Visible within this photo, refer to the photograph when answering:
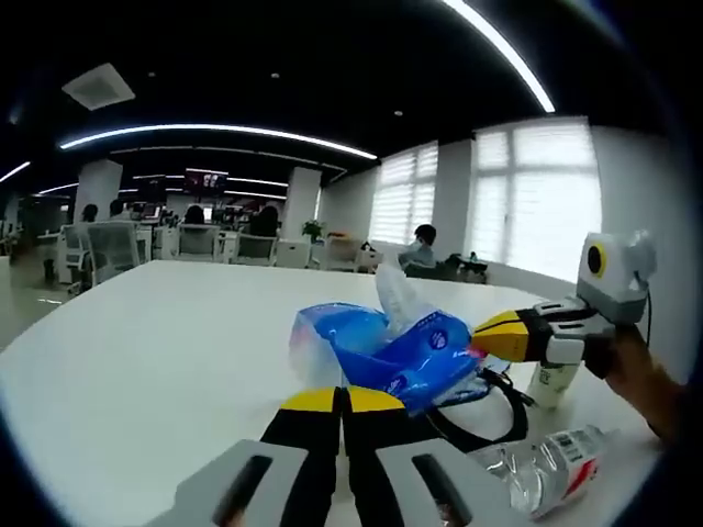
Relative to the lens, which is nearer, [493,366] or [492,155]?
[493,366]

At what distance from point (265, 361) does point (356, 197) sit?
18.073ft

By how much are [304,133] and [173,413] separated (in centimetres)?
452.0

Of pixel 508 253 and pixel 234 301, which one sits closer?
pixel 234 301

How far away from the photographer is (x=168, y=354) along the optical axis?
0.20 metres

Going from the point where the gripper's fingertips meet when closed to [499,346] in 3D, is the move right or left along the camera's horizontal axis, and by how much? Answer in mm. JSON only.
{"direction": "right", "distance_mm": 118}

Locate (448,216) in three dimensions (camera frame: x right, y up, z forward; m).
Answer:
(1.416, 0.872, 2.936)

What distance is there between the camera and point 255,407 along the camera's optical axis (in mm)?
165

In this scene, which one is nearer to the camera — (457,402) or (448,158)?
(457,402)

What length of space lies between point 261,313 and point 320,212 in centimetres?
561.0

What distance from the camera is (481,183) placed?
2418 millimetres

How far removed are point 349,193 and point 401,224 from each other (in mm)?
2103

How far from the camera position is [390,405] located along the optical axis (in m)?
0.09

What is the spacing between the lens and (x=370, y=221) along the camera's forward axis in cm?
490.5

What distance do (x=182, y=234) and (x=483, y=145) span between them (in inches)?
146.63

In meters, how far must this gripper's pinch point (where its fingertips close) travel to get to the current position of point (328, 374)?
0.01

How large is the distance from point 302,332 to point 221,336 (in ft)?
0.63

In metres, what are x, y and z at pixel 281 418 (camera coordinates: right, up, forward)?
(-0.024, -0.052, 0.073)

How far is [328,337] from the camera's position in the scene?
5.25 inches

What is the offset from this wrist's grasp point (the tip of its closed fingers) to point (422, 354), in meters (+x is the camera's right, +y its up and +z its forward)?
(0.055, -0.001, 0.026)

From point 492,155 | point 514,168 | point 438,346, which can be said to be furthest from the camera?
point 492,155

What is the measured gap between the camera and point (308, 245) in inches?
125.85

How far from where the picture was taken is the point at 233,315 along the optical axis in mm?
345

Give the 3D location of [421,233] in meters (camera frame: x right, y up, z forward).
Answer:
(0.784, 0.487, 2.334)

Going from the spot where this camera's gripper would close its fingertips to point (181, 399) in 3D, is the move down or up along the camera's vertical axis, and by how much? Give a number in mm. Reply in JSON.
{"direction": "down", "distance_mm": 53}

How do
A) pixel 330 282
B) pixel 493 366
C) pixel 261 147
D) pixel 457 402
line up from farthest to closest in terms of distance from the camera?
pixel 261 147
pixel 330 282
pixel 493 366
pixel 457 402

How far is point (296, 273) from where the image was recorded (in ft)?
2.54
